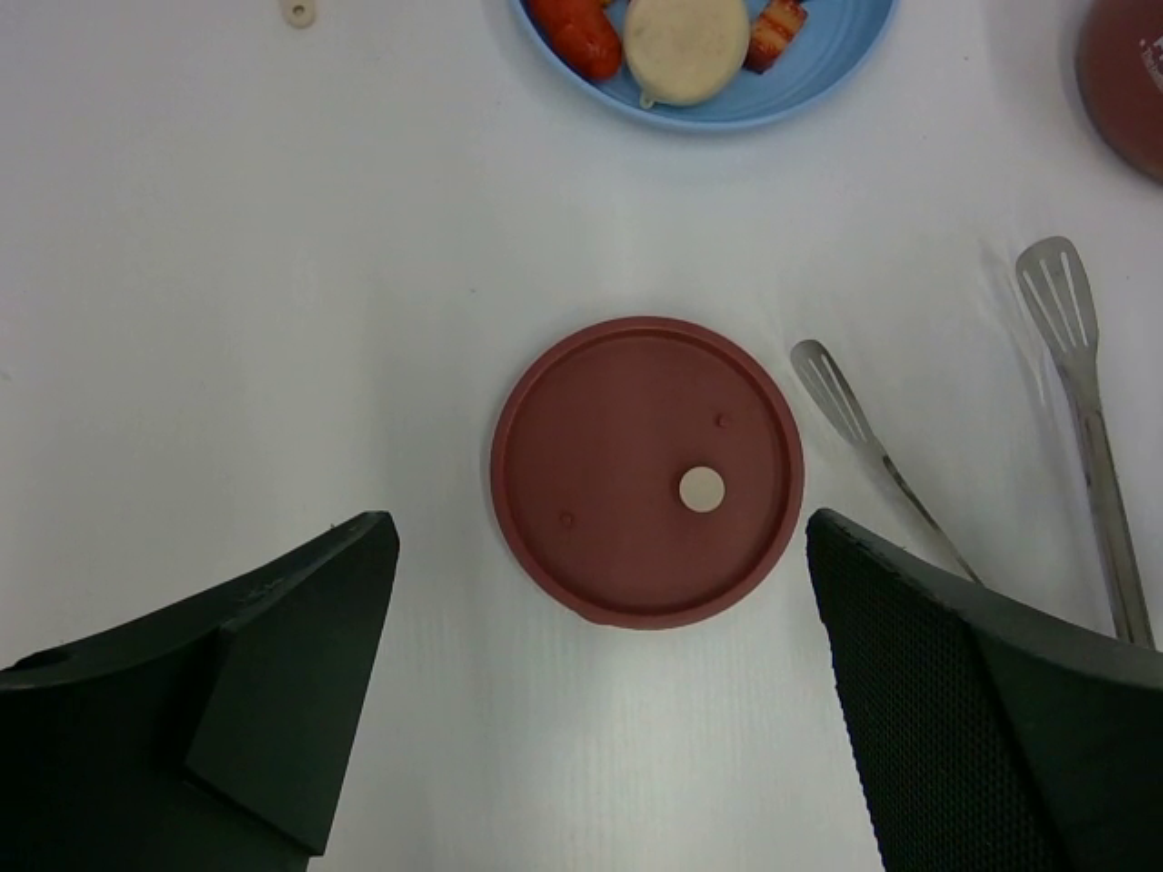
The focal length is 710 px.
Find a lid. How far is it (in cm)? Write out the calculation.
Location: (647, 455)
Endpoints: (491, 473), (804, 473)
Size in the image = 804 − 491 = 313 px
Physical size ≈ 14.5 cm
Distance = focal length × physical size ÷ size in the image = 710 × 14.5 ÷ 313 = 32.9 cm
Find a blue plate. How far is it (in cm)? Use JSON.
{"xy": [842, 31], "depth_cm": 36.1}
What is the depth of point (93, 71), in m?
0.353
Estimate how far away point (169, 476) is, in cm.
33.2
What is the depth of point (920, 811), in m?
0.096
